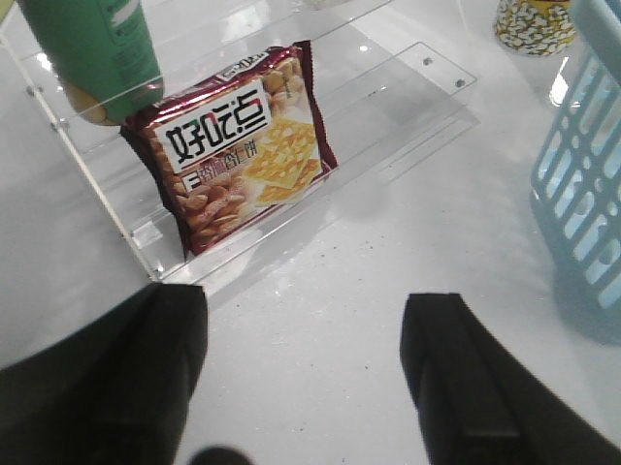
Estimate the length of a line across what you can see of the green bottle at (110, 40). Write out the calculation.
Physical size: about 6.5 cm
Endpoints: (54, 70), (146, 22)
Apparent size = sqrt((146 - 54)^2 + (70 - 22)^2) = 104 px
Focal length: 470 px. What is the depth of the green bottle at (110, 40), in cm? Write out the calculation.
Depth = focal length * physical size / apparent size = 470 * 6.5 / 104 = 29.4 cm
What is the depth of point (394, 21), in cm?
57.1
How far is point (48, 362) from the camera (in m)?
0.077
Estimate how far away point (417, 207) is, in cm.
41.5
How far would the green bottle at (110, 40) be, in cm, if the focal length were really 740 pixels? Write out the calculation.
Depth = focal length * physical size / apparent size = 740 * 6.5 / 104 = 46.2 cm
